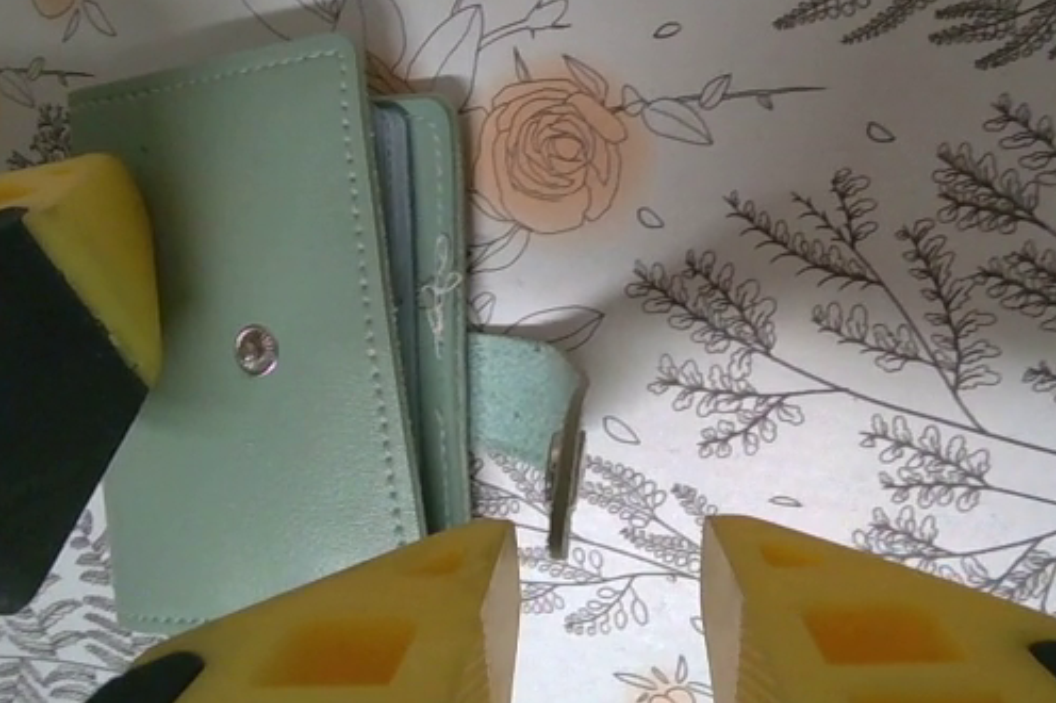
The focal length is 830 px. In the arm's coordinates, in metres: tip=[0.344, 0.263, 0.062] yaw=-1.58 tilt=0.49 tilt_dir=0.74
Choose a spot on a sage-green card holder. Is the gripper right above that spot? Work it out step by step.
Sage-green card holder: pixel (265, 471)
Spot straight below the gripper: (704, 428)
Offset right in the image ~ -0.075 m
Offset up in the image ~ -0.010 m
Image right, in the arm's axes = (cos(yaw), sin(yaw)) = (cos(-1.58), sin(-1.58)) = (-0.009, -1.000)
Image up, in the arm's axes = (-sin(yaw), cos(yaw)) = (1.000, -0.009)
Move = offset right * image right + offset up * image up = -0.075 * (-0.009, -1.000) + (-0.010) * (1.000, -0.009) = (-0.009, 0.075) m
New position = tip + move = (0.344, 0.263) + (-0.009, 0.075) = (0.335, 0.338) m
Length of the move = sqrt((-0.009)**2 + 0.075**2) = 0.076 m
Lined up (within 0.02 m)? 0.076 >= 0.02, so no
